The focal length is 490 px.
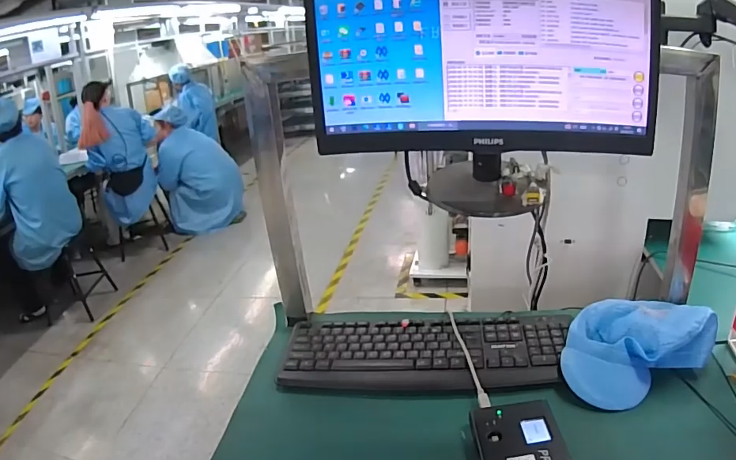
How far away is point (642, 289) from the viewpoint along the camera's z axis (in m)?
0.994

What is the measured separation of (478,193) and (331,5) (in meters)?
0.300

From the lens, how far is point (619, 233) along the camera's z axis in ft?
3.203

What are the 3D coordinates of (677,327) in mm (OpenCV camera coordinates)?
(412, 123, 549)

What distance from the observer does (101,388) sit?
5.687 ft

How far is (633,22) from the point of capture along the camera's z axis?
486 mm

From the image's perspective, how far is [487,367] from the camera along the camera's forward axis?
62.3 centimetres

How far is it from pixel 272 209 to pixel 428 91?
1.008 feet

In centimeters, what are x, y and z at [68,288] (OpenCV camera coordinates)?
(-183.3, 30.2, 255.7)

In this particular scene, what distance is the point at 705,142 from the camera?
576 mm

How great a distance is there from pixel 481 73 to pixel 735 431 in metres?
0.550

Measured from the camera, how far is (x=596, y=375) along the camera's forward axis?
56.2 cm

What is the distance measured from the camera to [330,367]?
667 mm

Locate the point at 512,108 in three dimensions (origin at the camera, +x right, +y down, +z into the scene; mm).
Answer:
(172, -151, 566)

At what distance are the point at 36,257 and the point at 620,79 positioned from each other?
8.352 feet

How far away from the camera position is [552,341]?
0.646 m
